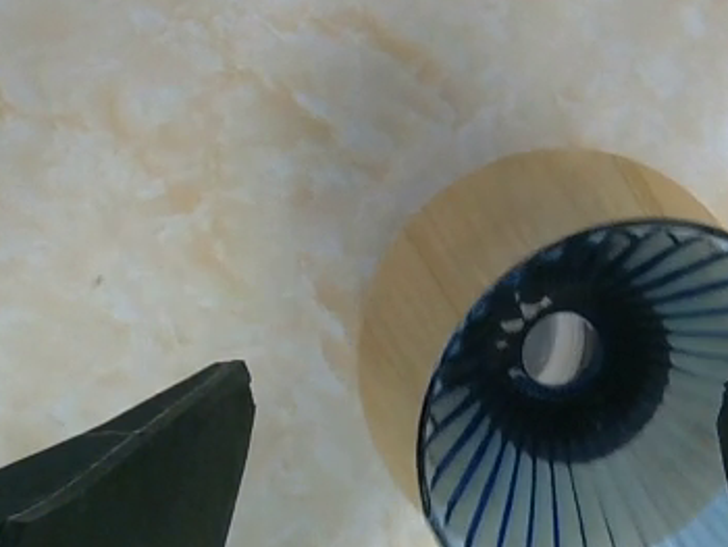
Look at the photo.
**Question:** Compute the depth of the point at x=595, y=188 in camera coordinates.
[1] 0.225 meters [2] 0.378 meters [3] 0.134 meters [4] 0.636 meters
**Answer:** [1]

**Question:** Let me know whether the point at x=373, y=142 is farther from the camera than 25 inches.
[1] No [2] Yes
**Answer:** [1]

